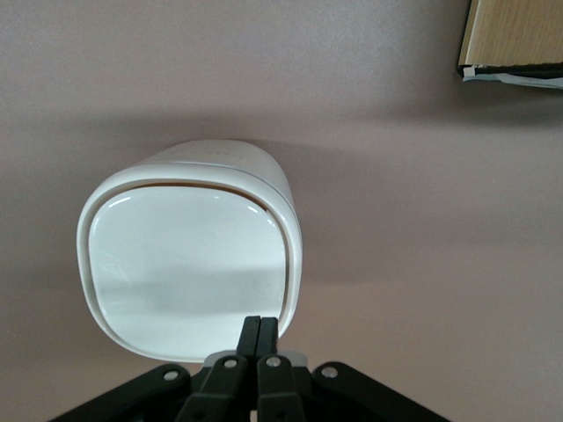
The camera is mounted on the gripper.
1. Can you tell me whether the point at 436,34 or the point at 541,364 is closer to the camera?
point at 436,34
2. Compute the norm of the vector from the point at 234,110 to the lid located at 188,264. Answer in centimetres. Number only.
15.7
